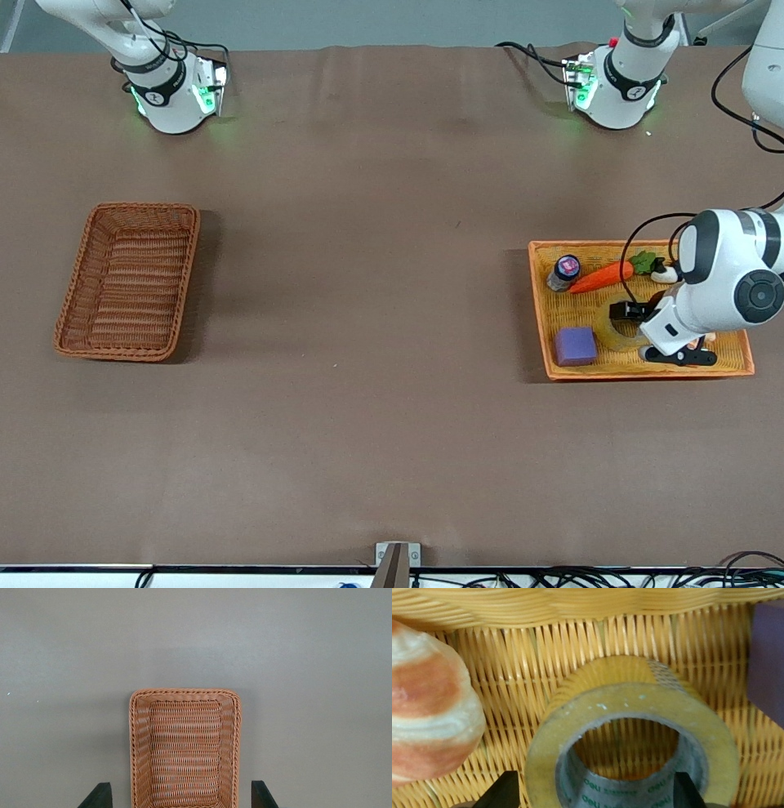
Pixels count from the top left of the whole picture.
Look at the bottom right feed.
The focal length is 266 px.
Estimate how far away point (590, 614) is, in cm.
14.7
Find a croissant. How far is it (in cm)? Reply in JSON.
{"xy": [426, 705], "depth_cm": 12.2}
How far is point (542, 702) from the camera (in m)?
0.17
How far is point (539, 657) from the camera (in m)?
0.16
